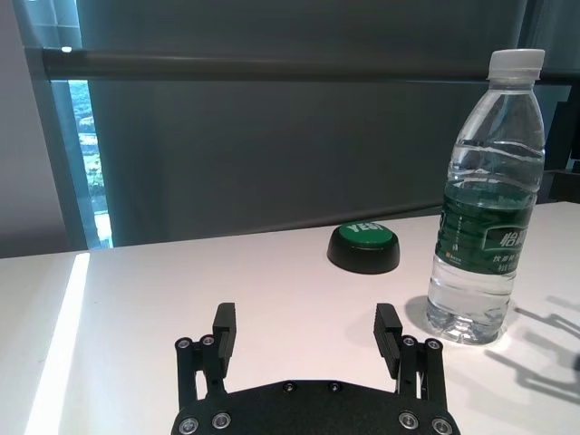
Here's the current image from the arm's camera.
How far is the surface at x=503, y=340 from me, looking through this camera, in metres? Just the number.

0.290

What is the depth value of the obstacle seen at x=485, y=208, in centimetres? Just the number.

24.7

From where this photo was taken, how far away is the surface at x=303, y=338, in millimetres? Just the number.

293

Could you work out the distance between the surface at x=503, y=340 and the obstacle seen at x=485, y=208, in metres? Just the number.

0.123

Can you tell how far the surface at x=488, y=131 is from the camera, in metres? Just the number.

0.239

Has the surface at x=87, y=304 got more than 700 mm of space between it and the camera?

no

